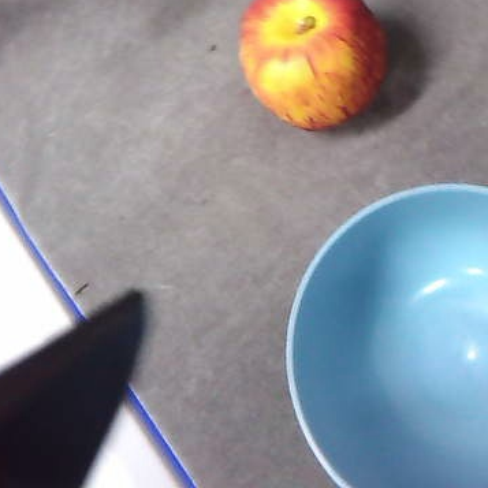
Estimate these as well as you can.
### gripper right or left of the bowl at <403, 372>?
left

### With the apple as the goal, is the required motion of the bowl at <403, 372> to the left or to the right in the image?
left

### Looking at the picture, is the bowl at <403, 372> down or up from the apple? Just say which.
down

